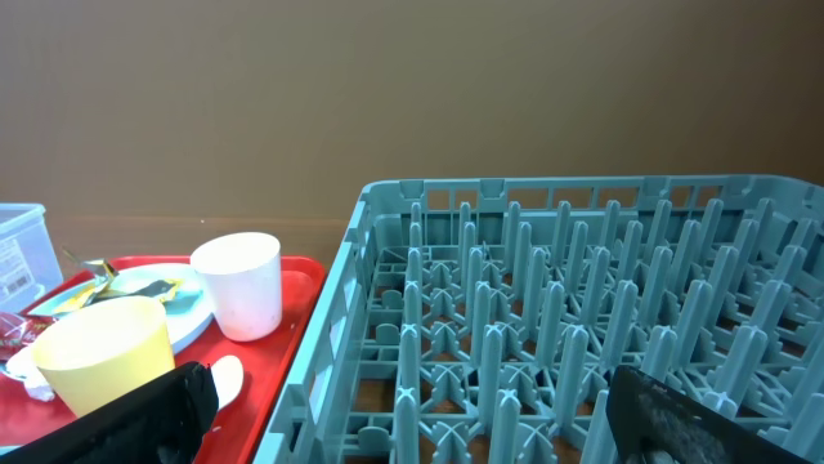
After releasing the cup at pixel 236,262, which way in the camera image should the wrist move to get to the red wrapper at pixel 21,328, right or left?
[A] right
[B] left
[B] left
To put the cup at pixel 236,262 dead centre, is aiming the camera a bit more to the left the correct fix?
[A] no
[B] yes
[B] yes
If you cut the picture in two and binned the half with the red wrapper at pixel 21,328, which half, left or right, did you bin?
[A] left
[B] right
[A] left
